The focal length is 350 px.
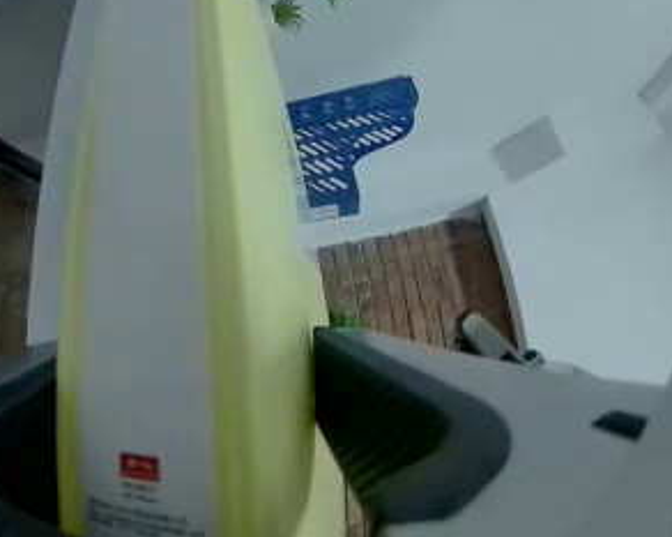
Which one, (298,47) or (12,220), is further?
(12,220)

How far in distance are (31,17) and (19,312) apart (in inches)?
30.07

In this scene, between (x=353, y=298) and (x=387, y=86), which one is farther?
(x=353, y=298)

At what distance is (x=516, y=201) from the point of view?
1.278 meters

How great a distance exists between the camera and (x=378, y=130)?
2.429 ft

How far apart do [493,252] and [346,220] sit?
24.23 inches

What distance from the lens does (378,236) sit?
143.3cm

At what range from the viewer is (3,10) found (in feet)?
0.786

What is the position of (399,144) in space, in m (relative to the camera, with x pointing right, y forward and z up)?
(0.205, 1.046, 0.362)

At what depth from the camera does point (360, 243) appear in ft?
4.689

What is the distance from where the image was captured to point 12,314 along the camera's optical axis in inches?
25.89

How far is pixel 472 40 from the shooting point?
2.114 ft

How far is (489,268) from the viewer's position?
1412mm

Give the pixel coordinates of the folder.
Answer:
(182, 270)

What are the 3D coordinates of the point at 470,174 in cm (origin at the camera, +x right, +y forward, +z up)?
(49.1, 125.9, 31.1)

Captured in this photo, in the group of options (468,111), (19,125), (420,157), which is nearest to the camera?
(19,125)

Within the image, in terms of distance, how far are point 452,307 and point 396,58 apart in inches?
38.40

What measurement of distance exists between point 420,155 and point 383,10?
27.20 inches
